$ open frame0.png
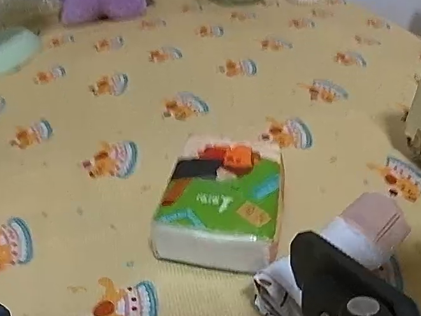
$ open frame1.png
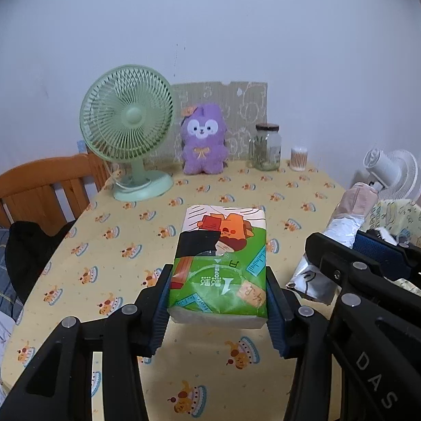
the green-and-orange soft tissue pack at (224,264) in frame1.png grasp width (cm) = 4.9
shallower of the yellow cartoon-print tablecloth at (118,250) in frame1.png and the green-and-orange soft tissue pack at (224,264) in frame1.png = green-and-orange soft tissue pack
